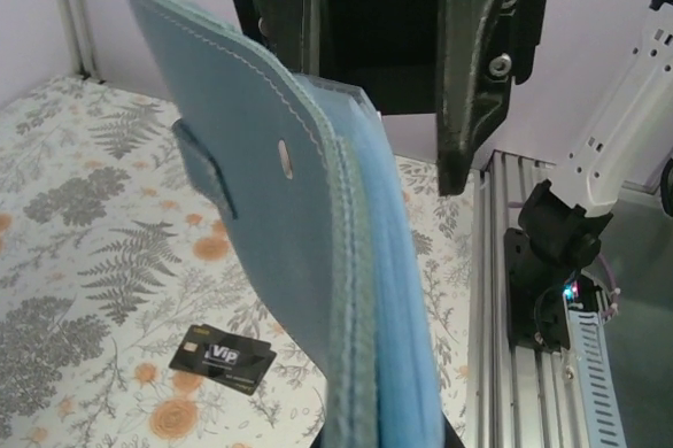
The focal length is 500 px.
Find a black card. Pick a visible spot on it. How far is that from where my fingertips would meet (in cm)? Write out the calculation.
Where the fingertips would meet: pixel (389, 428), depth ≈ 9.5 cm
Black card: pixel (217, 354), depth ≈ 49.1 cm
Forward = object depth - fingertip depth = 49.1 - 9.5 = 39.6 cm
Right of the fingertips ≈ -16.2 cm
Down from the fingertips ≈ 7.0 cm
Straight-line distance = √(forward² + right² + down²) = √(39.6² + (-16.2)² + 7.0²) = 43.4 cm
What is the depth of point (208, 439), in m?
0.430
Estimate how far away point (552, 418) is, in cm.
50.3
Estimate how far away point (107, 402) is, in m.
0.438
